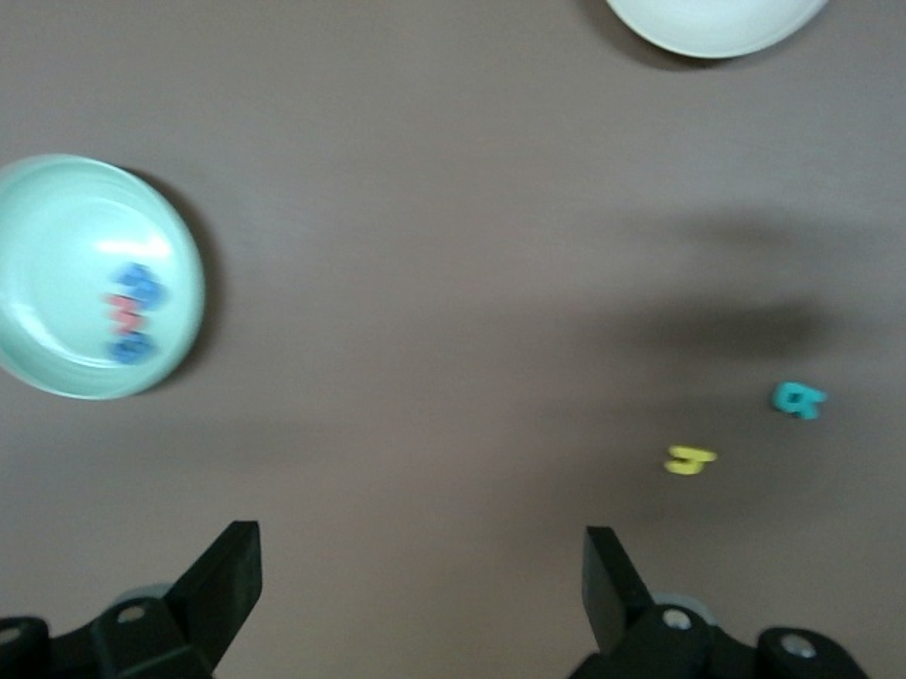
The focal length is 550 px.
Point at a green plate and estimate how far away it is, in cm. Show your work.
Location: (102, 279)
Opposite edges: (101, 163), (101, 398)
Apparent size = 398 - 163 = 235 px
Actual size ≈ 19.5 cm
Depth = focal length × actual size / apparent size = 550 × 19.5 / 235 = 45.6 cm
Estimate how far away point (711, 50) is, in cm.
41.9
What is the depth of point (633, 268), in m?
0.463
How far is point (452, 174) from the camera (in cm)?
45.4
